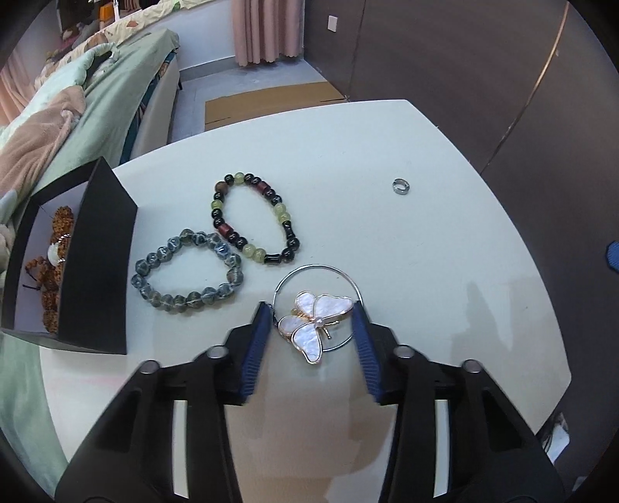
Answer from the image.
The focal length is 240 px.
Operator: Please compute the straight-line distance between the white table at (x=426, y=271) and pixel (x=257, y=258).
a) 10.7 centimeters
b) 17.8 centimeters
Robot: a)
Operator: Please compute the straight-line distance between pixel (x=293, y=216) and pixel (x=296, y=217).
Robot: 0.2 centimeters
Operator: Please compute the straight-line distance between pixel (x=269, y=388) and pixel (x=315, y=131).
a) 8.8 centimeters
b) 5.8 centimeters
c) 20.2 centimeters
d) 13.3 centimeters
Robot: c)
